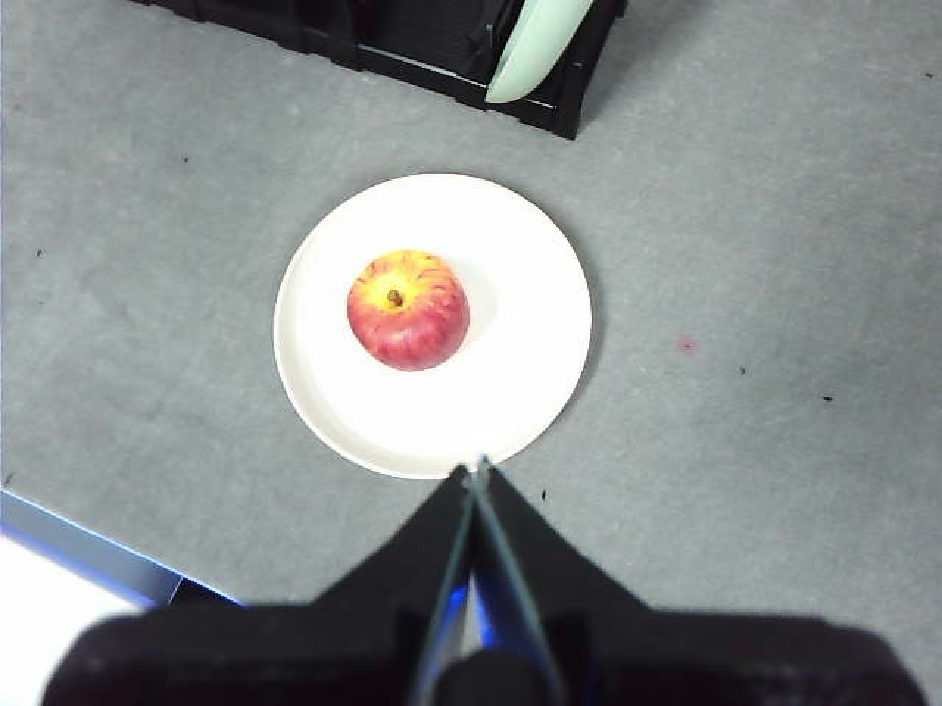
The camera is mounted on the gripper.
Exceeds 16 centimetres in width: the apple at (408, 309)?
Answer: no
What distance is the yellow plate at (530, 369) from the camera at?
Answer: 43.4 centimetres
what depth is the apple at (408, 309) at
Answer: 38.4 centimetres
